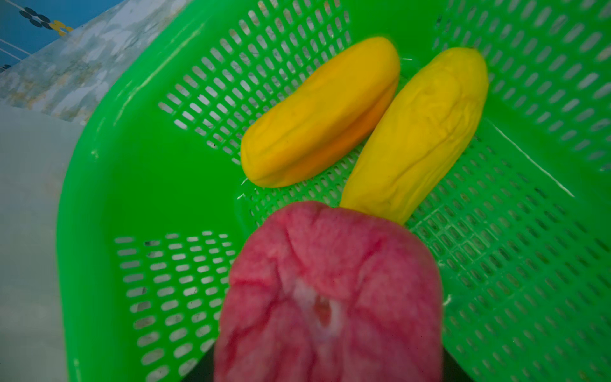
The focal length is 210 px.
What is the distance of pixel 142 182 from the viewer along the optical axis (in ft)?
0.42

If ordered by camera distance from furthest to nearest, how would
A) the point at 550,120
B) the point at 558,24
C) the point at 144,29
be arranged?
the point at 144,29, the point at 550,120, the point at 558,24

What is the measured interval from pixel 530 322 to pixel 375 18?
7.71 inches

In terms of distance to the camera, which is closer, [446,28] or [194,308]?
[194,308]

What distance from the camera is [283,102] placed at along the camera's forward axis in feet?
0.46

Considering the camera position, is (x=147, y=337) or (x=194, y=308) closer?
(x=147, y=337)

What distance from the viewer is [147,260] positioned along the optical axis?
0.12m

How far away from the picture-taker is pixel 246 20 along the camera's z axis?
0.390 feet

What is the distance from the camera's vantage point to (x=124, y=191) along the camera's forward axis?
122mm

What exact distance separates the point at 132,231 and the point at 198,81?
0.09 m

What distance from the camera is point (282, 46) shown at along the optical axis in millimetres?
141

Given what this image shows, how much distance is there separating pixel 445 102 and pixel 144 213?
17.6cm

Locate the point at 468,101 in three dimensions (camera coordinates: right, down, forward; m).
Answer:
(0.073, -0.039, 0.107)

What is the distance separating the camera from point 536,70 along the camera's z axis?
111 millimetres

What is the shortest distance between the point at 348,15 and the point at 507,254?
0.17 meters

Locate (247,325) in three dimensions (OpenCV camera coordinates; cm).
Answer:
(-2.1, 3.8, 6.0)

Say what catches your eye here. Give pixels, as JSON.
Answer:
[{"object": "wrinkled red-pink fruit", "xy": [330, 291]}]

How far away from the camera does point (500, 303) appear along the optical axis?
12.3 centimetres
